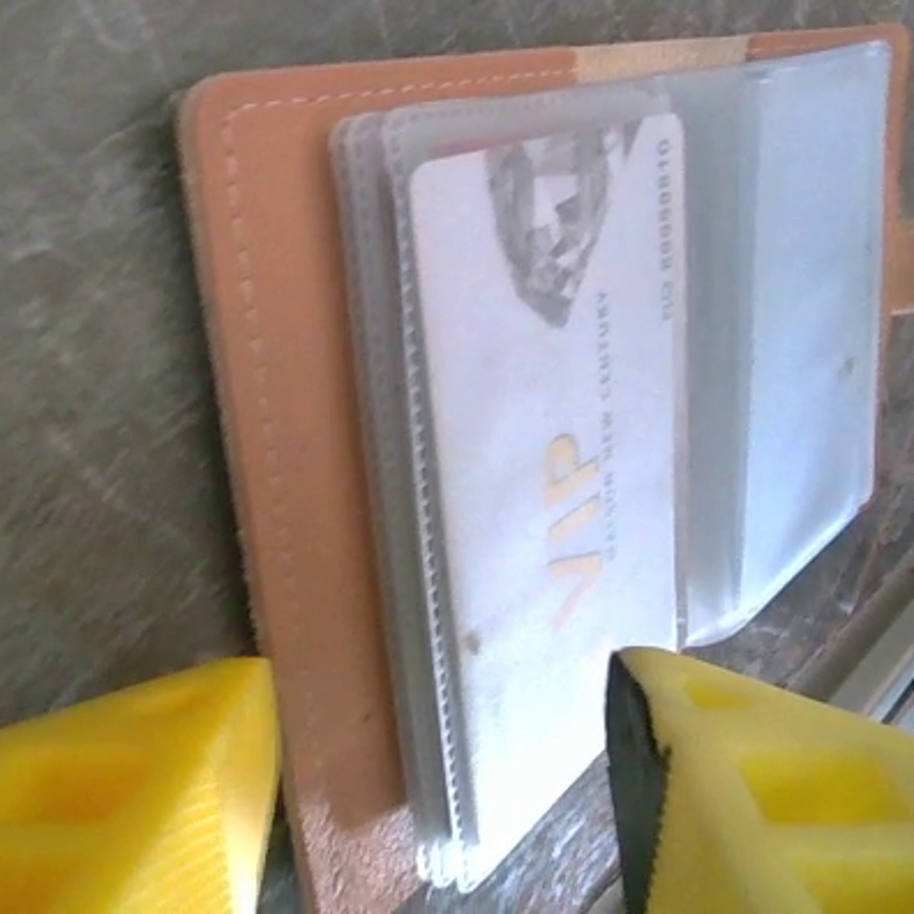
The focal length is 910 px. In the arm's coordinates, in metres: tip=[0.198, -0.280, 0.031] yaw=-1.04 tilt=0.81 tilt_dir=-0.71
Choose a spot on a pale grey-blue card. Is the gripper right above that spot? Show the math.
Pale grey-blue card: at (545, 476)
Where the gripper would land: (361, 652)
Error right in the image ≈ 0.025 m
Error up in the image ≈ 0.015 m
Image right, in the arm's axes = (cos(yaw), sin(yaw)) = (cos(-1.04), sin(-1.04)) = (0.506, -0.862)
Image up, in the arm's axes = (-sin(yaw), cos(yaw)) = (0.862, 0.506)
Move = error right × image right + error up × image up = 0.025 × (0.506, -0.862) + 0.015 × (0.862, 0.506) = (0.026, -0.014) m
Goal = tip + move = (0.198, -0.280) + (0.026, -0.014) = (0.224, -0.294) m
Length of the move = √(0.026² + (-0.014)²) = 0.030 m
Lined up (within 0.02 m)? 0.030 ≥ 0.02, so no
